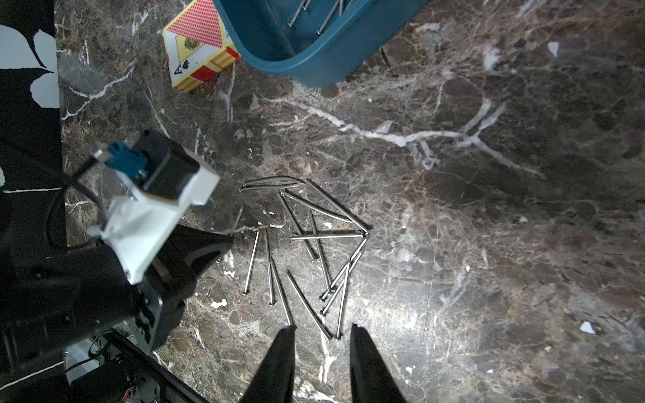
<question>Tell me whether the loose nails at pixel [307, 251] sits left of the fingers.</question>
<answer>Yes.</answer>
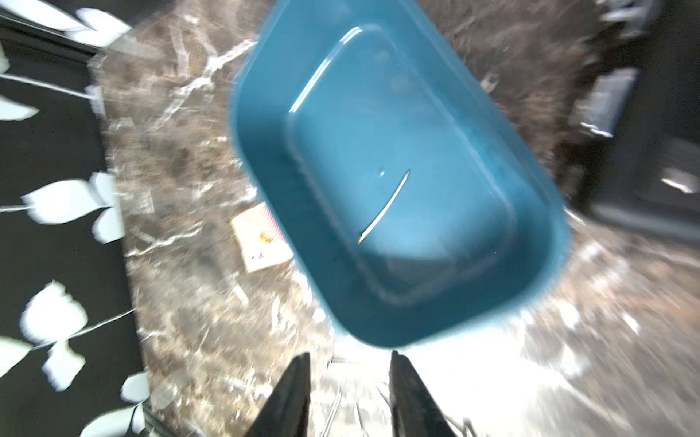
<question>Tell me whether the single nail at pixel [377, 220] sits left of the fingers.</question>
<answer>No.</answer>
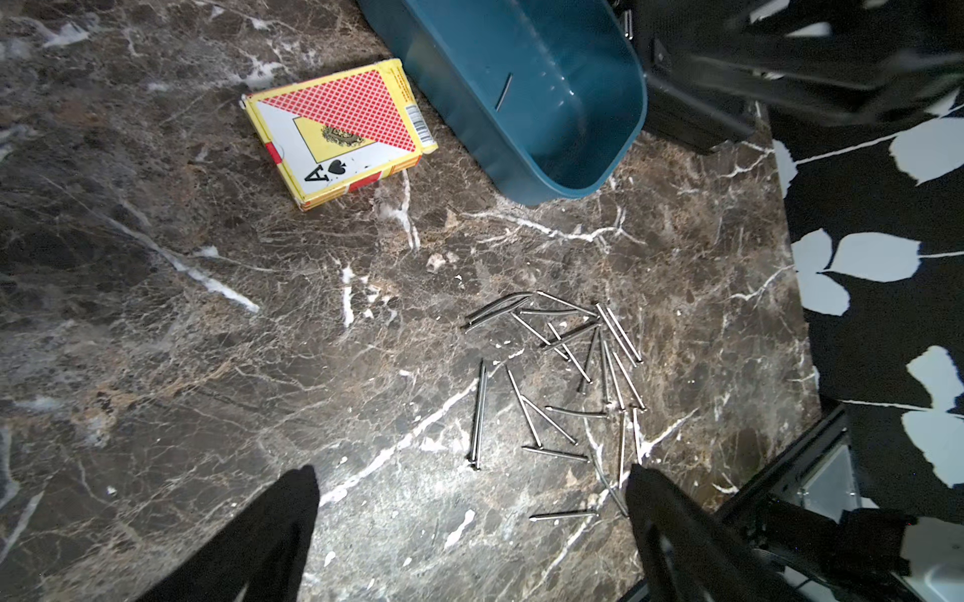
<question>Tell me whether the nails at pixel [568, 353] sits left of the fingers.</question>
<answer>No.</answer>
